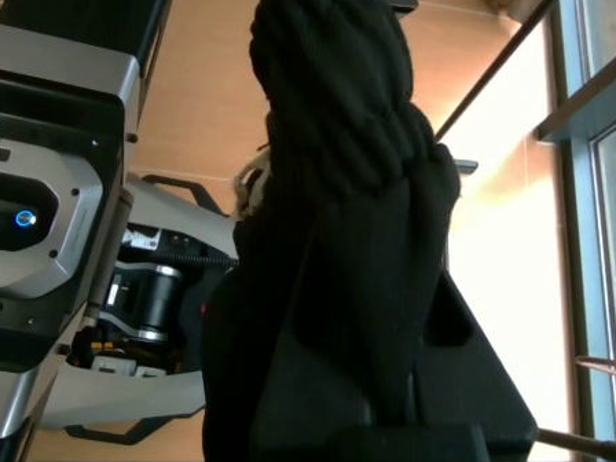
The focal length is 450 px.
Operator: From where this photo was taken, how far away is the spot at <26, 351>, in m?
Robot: 0.400 m
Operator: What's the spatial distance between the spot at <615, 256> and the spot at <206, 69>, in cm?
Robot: 145.5 cm
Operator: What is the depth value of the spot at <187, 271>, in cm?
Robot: 107.4 cm
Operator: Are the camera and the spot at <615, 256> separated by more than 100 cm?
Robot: yep
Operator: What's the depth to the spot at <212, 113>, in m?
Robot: 1.426 m
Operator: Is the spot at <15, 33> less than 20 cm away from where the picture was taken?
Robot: nope
